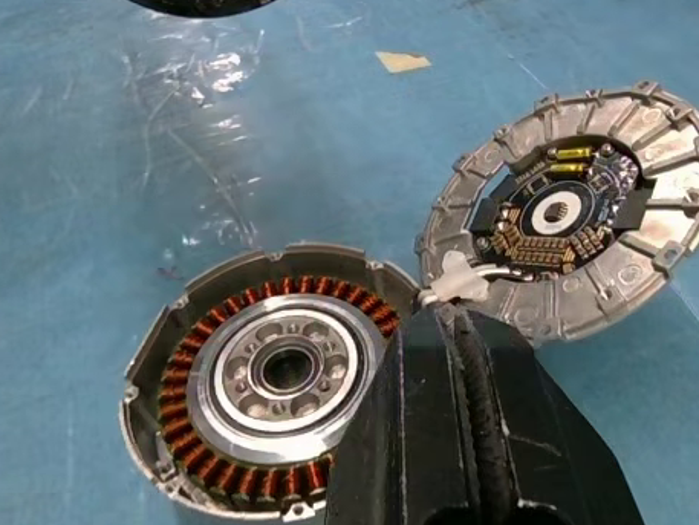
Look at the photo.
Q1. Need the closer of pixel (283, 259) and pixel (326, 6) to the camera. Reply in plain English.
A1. When pixel (283, 259) and pixel (326, 6) are compared by distance to the camera, the closer is pixel (283, 259).

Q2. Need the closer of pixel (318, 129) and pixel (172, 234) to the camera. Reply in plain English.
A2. When pixel (318, 129) and pixel (172, 234) are compared by distance to the camera, the closer is pixel (172, 234).

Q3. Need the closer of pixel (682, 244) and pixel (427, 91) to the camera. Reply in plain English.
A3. When pixel (682, 244) and pixel (427, 91) are compared by distance to the camera, the closer is pixel (682, 244).

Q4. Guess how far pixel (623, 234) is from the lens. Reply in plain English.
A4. From the lens, pixel (623, 234) is about 15 cm away.

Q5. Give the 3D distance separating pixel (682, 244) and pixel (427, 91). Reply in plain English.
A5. Pixel (682, 244) and pixel (427, 91) are 22 cm apart.

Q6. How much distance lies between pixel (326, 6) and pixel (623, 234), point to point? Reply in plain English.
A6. The 3D distance between pixel (326, 6) and pixel (623, 234) comes to 33 cm.

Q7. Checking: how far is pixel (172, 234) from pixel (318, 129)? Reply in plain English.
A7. The segment joining pixel (172, 234) and pixel (318, 129) has a length of 10 cm.

